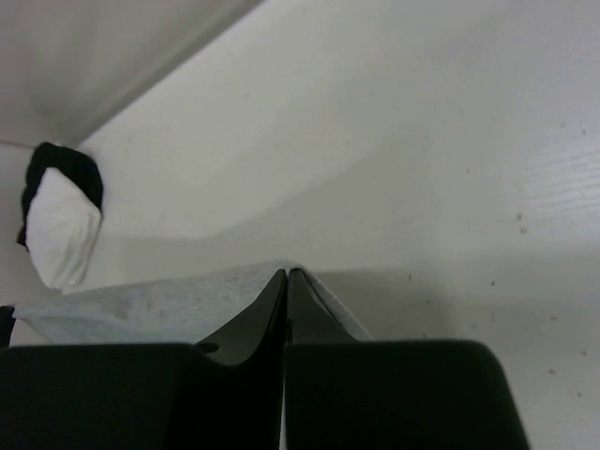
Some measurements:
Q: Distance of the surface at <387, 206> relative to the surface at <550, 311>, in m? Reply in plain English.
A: 0.116 meters
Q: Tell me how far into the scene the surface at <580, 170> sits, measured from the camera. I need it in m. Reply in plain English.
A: I'd estimate 0.193 meters.
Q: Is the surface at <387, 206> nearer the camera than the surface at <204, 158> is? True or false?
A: True
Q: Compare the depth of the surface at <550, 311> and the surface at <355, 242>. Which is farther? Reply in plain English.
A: That's the surface at <355, 242>.
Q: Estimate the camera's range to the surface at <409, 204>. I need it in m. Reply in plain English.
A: Close to 0.254 meters.
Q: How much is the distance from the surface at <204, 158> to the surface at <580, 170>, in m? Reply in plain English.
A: Straight line: 0.331 meters.
